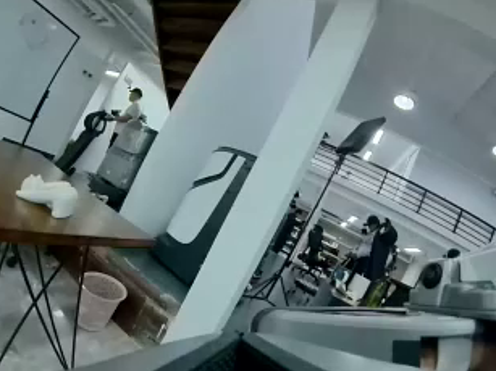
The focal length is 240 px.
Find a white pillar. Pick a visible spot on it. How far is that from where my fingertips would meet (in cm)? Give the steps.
Where the fingertips would meet: pixel (253, 328), depth ≈ 11.0 cm
White pillar: pixel (275, 178), depth ≈ 115.2 cm
Forward = object depth - fingertip depth = 115.2 - 11.0 = 104.2 cm
Right of the fingertips ≈ 17.9 cm
Down from the fingertips ≈ -24.0 cm
Total distance = √(forward² + right² + down²) = √(104.2² + 17.9² + (-24.0)²) = 108.4 cm
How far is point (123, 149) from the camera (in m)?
2.801
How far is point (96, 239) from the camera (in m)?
0.586
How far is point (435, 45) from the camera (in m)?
2.233
